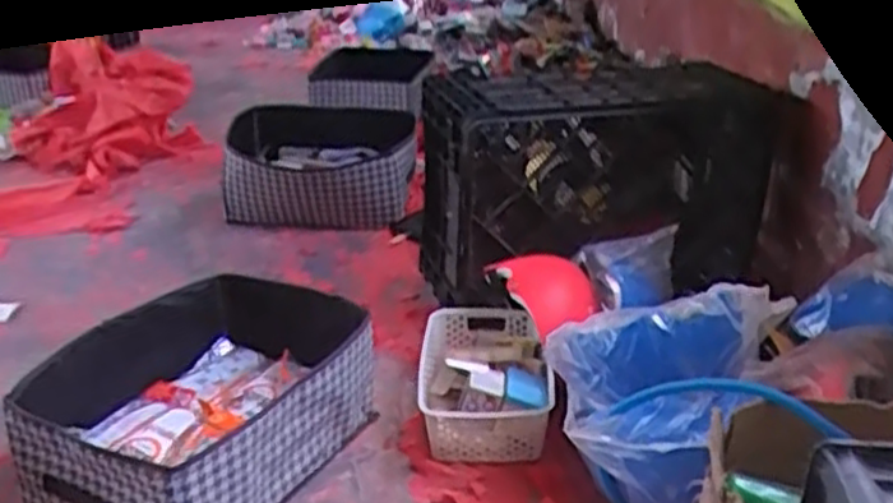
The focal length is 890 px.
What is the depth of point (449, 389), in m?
1.31
